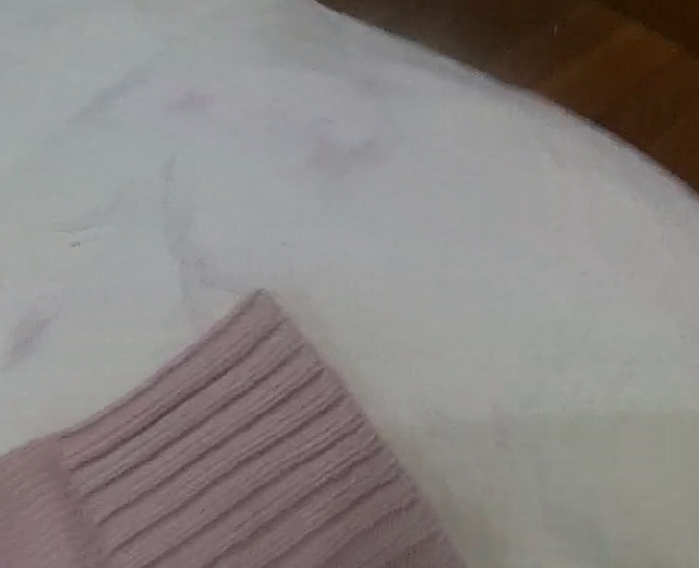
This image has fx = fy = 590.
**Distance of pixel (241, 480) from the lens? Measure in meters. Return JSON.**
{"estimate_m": 0.13}

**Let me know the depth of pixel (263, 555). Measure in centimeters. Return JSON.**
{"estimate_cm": 12}

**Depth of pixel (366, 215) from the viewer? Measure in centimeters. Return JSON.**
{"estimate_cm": 15}

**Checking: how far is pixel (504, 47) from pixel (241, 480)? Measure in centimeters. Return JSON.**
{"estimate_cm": 88}

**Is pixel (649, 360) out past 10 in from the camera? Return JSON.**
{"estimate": false}

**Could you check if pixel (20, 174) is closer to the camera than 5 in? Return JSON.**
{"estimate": false}

